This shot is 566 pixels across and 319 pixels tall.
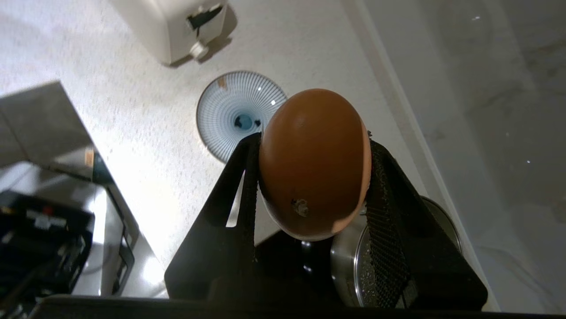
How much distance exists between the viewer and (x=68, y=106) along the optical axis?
1.425ft

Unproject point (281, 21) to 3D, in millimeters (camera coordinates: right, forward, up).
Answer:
(-3, 562, 268)

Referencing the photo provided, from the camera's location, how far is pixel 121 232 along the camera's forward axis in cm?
95.9

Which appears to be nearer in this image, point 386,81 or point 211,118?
point 211,118

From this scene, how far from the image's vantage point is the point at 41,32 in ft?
1.405

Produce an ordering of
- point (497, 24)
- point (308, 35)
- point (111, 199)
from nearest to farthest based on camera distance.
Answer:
point (497, 24) < point (308, 35) < point (111, 199)

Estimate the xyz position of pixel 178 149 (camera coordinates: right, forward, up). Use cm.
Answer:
(-17.3, 47.4, 1.5)

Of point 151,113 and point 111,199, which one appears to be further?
point 111,199

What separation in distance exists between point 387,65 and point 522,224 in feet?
1.350

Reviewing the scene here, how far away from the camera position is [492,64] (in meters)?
0.473

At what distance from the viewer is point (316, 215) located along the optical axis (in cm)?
10.5

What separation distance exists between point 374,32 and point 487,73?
24.5cm

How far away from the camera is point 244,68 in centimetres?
52.6

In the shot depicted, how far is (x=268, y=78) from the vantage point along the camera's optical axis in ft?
1.690

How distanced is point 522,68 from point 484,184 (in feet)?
0.750

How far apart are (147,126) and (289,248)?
32.9cm

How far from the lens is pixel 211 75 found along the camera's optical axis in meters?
0.506

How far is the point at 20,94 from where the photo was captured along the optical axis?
412 millimetres

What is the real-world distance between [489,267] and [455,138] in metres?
0.309

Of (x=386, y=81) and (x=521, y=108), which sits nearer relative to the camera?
(x=521, y=108)

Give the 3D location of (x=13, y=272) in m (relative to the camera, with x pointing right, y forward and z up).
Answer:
(-0.762, 0.810, -0.323)

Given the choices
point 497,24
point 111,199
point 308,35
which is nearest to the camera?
point 497,24

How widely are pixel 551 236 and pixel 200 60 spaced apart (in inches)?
27.34
